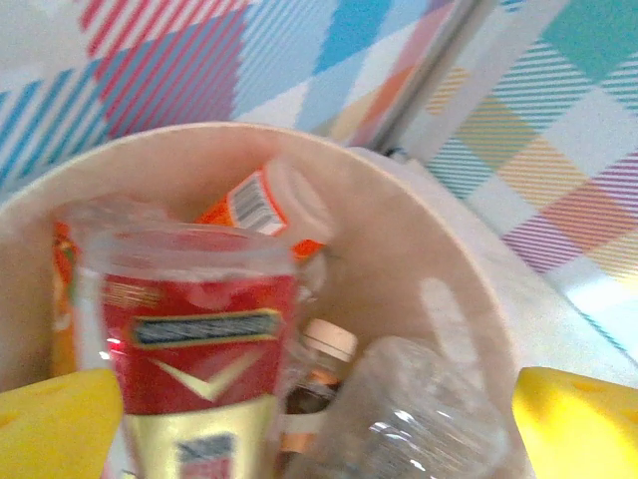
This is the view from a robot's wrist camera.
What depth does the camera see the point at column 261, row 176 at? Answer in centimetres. About 20.9 centimetres.
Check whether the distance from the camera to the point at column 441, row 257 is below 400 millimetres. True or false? True
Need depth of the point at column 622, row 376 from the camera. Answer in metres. The depth is 0.592 metres.
